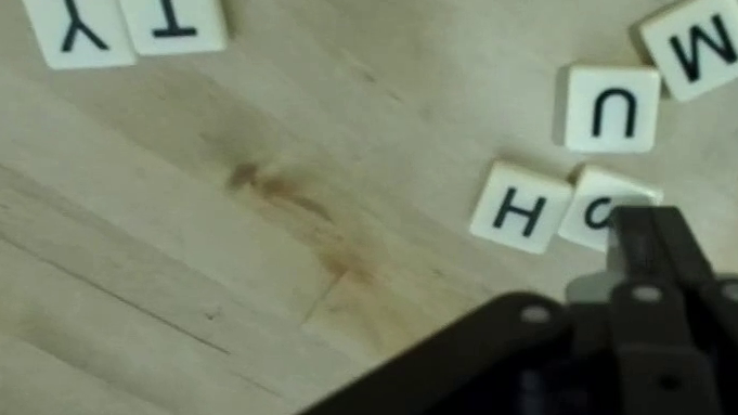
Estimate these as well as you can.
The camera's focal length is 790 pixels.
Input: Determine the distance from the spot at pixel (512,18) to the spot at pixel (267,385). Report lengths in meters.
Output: 0.117 meters
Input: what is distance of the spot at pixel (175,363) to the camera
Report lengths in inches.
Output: 8.5 inches
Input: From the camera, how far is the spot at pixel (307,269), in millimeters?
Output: 194 millimeters
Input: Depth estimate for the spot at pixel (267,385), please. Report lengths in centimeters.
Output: 21.6 centimeters
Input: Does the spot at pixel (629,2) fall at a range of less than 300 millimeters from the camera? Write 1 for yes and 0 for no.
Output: 1
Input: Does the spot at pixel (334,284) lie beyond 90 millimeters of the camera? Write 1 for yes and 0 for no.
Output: 1
